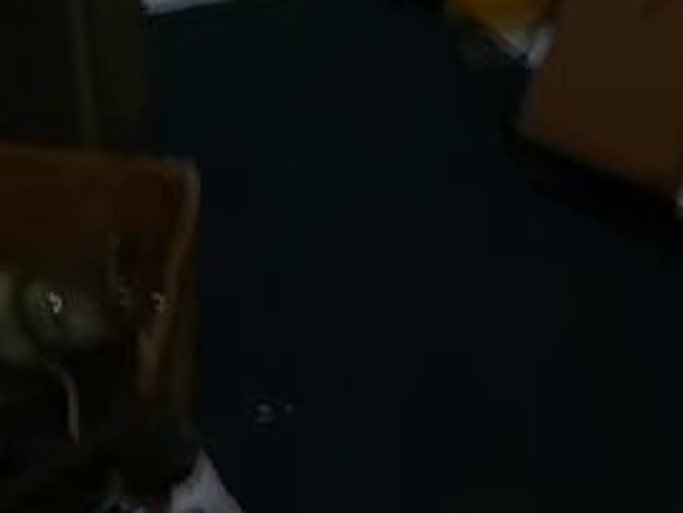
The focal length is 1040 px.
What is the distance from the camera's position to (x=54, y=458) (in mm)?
430

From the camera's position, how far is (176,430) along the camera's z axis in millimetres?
384

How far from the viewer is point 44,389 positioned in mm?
554

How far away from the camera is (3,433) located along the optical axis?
1.720 ft

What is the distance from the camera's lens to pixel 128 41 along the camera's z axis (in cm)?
80.6

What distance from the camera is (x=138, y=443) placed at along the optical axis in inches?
14.89

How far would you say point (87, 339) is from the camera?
55.7cm
